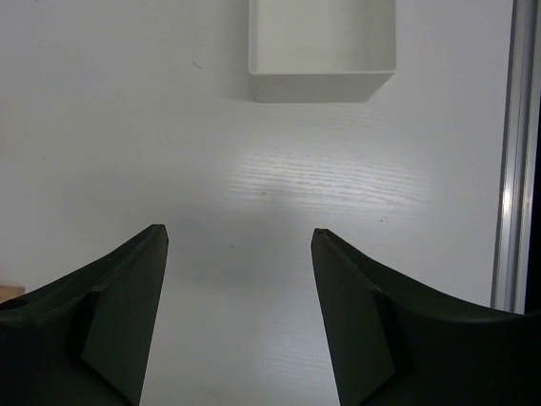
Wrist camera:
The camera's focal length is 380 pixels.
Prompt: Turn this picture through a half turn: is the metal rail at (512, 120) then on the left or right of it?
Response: left

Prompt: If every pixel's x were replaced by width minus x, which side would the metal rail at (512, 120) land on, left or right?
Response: left

